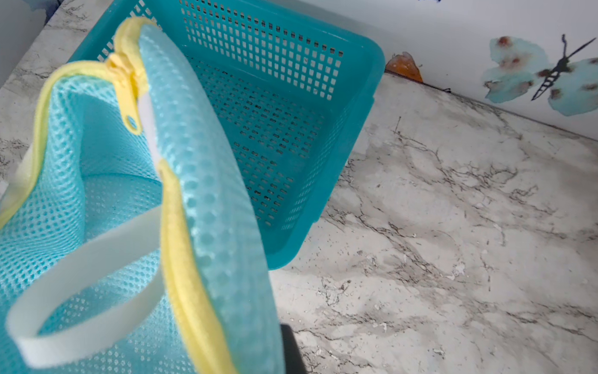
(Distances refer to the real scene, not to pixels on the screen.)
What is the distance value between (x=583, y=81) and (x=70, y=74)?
0.496 meters

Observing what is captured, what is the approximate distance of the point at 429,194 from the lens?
39.8cm

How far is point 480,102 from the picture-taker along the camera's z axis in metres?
0.450

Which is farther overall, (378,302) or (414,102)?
(414,102)

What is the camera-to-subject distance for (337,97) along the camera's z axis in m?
0.401

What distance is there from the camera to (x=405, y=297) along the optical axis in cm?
36.3

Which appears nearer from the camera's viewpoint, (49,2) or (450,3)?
(450,3)

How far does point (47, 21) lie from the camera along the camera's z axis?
1.668 ft

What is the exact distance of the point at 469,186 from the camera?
40.3 cm

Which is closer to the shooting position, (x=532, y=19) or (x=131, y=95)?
(x=131, y=95)

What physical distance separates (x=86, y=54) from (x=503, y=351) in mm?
584

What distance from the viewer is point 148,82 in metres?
0.086

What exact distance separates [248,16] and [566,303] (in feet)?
1.597

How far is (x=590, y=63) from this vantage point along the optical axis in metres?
0.356

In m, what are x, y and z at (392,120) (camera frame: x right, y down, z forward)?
(0.126, -0.088, 0.425)

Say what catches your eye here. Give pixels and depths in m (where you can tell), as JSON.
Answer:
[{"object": "rigid teal basket", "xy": [268, 105], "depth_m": 0.426}, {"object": "white ribbon", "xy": [76, 327]}]

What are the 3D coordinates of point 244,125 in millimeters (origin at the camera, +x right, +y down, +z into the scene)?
(-82, -85, 415)

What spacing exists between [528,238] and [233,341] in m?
0.430
